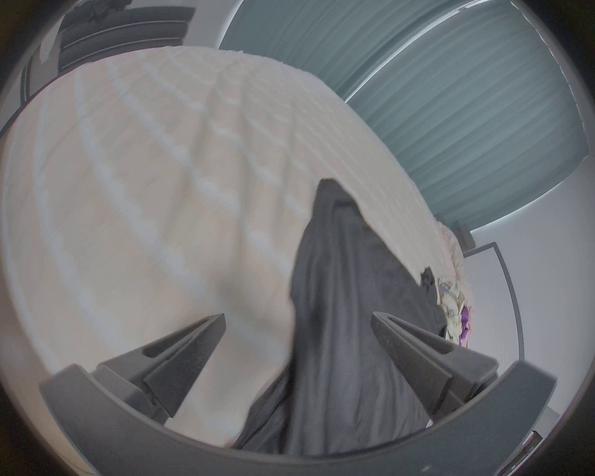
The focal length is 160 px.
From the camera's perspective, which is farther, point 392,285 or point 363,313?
point 392,285

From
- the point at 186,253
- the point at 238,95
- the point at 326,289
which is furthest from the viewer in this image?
the point at 238,95

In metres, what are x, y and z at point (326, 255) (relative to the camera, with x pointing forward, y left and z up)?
(0.193, -0.036, -0.021)

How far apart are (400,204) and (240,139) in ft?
1.82

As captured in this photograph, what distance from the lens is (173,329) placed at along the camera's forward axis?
89mm

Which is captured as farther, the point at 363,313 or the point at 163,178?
the point at 363,313

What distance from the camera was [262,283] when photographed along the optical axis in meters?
0.14

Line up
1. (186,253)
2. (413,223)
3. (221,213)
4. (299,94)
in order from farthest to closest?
(413,223)
(299,94)
(221,213)
(186,253)

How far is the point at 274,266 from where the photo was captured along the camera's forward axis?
0.16 m

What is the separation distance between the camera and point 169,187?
0.12 metres

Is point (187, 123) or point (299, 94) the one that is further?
point (299, 94)

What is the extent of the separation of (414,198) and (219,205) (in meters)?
0.96

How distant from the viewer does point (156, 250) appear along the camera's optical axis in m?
0.10

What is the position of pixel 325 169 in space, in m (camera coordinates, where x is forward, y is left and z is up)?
(0.288, -0.054, 0.130)

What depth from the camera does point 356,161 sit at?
1.318 ft

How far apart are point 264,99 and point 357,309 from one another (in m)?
0.43

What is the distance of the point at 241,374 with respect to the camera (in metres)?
0.10

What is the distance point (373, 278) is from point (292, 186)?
18.7 cm

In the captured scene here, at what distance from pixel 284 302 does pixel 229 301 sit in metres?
0.05

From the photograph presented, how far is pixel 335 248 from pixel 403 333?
149 millimetres

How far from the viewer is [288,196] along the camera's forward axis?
204 millimetres

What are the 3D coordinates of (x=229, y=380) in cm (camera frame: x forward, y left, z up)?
(9.4, 5.4, -11.2)

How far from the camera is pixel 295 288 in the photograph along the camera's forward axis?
15.3cm
